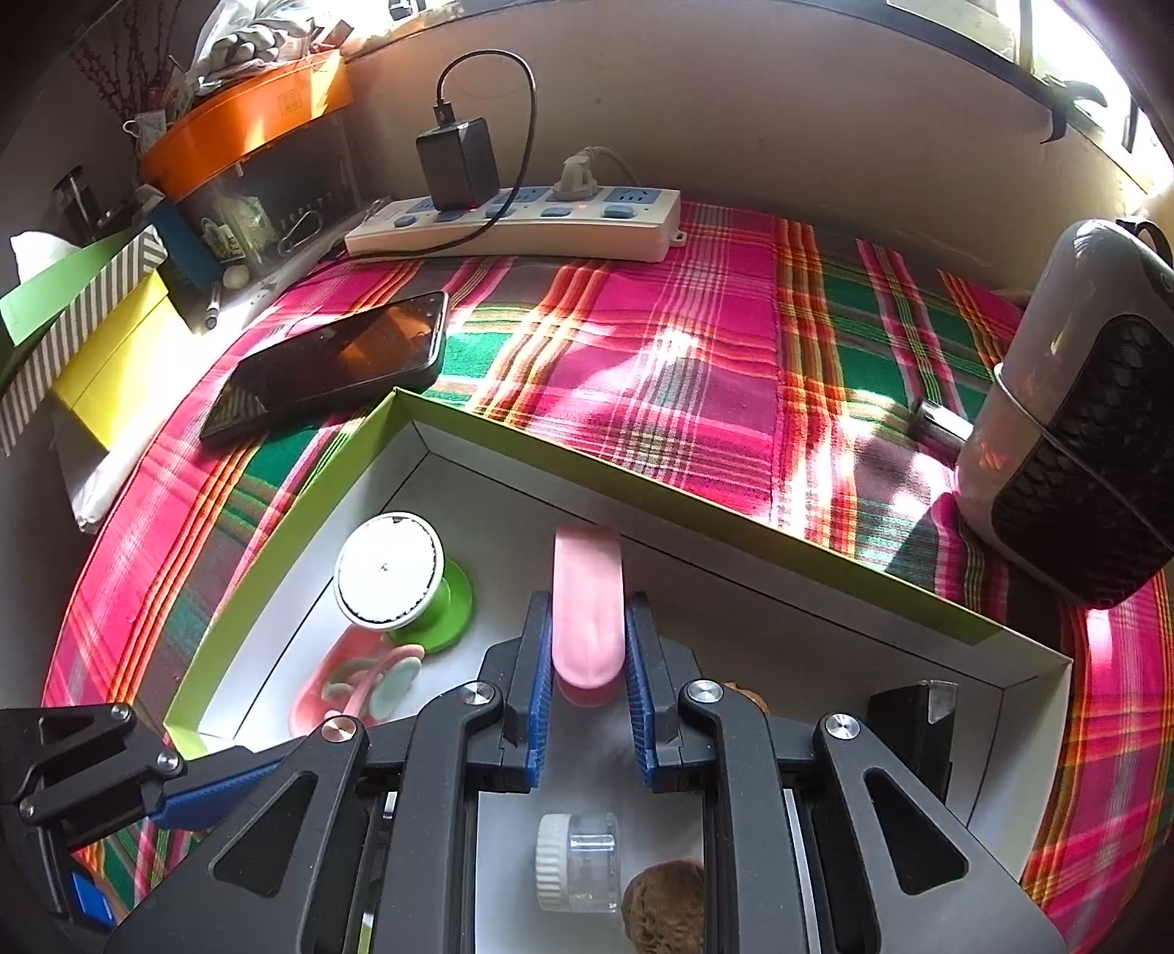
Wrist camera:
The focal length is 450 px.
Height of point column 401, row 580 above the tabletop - 1.3 inches
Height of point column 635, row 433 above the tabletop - 0.0 inches
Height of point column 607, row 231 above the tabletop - 0.8 inches
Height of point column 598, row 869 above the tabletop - 1.0 inches
